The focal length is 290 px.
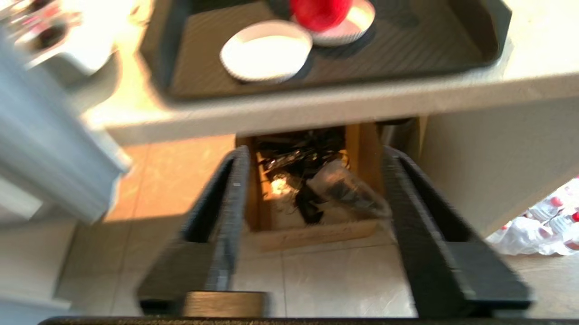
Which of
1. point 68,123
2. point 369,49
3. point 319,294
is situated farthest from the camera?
point 319,294

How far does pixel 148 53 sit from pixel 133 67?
0.056 m

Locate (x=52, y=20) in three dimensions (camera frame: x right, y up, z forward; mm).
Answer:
(-279, 168, 338)

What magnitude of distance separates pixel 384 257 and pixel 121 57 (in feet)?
3.229

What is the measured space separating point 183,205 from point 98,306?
1.445ft

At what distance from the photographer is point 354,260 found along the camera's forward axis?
1039 millimetres

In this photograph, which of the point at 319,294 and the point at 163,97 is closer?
the point at 163,97

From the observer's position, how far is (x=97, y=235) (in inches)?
44.91

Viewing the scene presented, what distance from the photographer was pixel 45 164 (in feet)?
0.811

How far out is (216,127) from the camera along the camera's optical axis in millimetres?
351

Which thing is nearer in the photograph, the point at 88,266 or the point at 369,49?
the point at 369,49

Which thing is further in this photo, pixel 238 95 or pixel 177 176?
pixel 177 176

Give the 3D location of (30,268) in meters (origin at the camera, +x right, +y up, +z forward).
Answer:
(-0.803, -0.326, 0.892)

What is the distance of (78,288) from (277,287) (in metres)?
0.715

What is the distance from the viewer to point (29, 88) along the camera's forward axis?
22.6 cm

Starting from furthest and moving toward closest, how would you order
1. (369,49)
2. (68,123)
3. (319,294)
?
(319,294), (369,49), (68,123)

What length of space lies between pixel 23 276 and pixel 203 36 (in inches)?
37.97

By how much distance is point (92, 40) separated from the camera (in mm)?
341

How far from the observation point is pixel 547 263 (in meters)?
0.984

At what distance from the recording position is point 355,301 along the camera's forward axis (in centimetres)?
96.4

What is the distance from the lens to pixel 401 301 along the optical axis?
952 mm

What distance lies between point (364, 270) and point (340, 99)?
843 mm

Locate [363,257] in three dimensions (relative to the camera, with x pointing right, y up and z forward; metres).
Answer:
(0.262, -0.337, 1.044)
